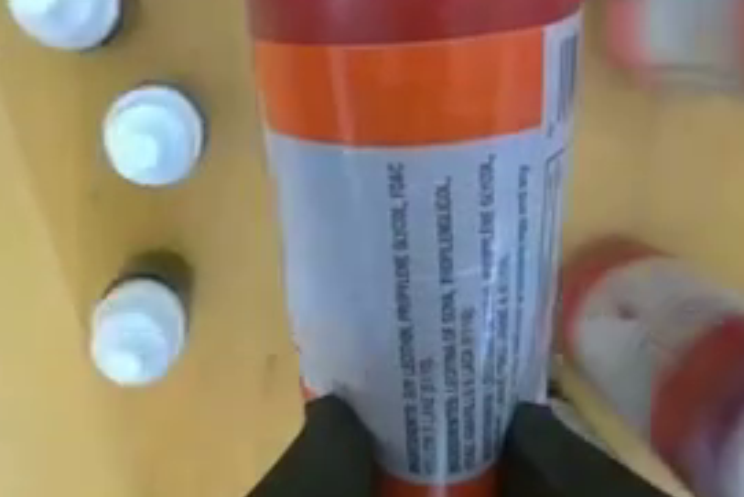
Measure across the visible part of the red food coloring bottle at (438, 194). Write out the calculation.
Actual span: about 3.1 cm
Opposite edges: (278, 194), (564, 194)
Apparent span = 564 - 278 = 286 px
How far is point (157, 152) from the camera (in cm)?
15.3
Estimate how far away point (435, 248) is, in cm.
9.0
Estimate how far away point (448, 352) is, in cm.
9.4
